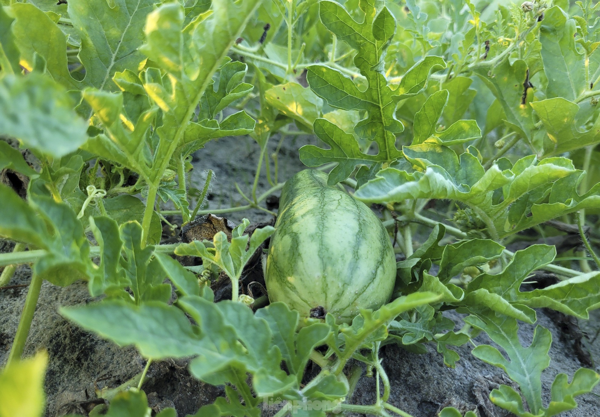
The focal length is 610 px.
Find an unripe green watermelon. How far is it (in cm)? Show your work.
Pixel: (328, 252)
Opposite edges: (293, 176), (357, 313)
Span in the image = √((357 − 293)² + (313 − 176)²) = 151 px
True span ≈ 18.2 cm
Depth = focal length × true span ÷ span in the image = 610 × 18.2 ÷ 151 = 73.5 cm
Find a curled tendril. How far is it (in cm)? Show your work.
Pixel: (90, 197)
Opposite edges: (77, 217), (99, 188)
Span in the image = √((99 − 77)² + (217 − 188)²) = 36 px
True span ≈ 4.3 cm
Depth = focal length × true span ÷ span in the image = 610 × 4.3 ÷ 36 = 72.9 cm
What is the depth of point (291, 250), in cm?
74.1
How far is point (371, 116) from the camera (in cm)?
83.5
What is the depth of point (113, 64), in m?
0.781
